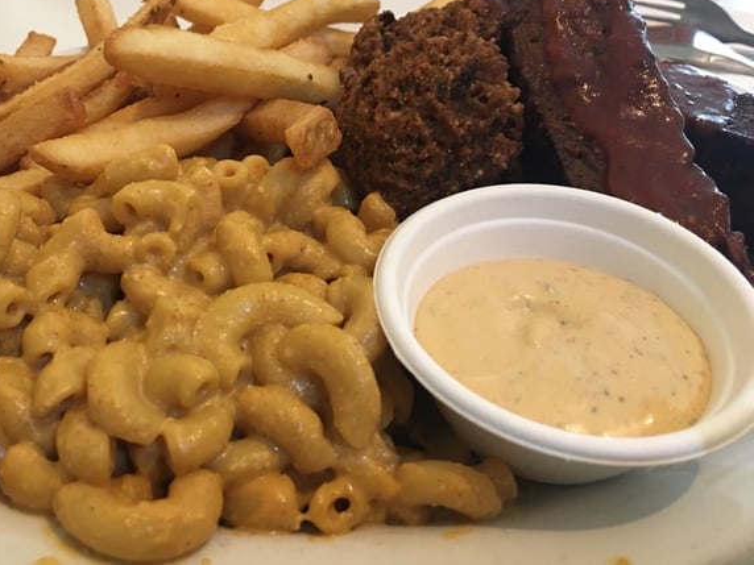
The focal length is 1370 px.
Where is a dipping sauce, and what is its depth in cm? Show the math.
Pixel: (566, 345)
Opposite edges: (421, 306), (708, 387)
Size in pixels = sqrt((708 - 421)**2 + (387 - 306)**2) = 298 px
Actual size ~ 6.4 cm
Distance from the camera = focal length * actual size / size in pixels = 1370 * 6.4 / 298 = 29.4 cm
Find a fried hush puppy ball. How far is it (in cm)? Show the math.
Pixel: (427, 108)
Opposite edges: (404, 216), (446, 5)
Size in pixels = sqrt((446 - 404)**2 + (216 - 5)**2) = 215 px
Actual size ~ 5.2 cm
Distance from the camera = focal length * actual size / size in pixels = 1370 * 5.2 / 215 = 33.1 cm
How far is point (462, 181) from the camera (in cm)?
33.3
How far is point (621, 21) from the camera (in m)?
0.34
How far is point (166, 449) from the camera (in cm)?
27.9
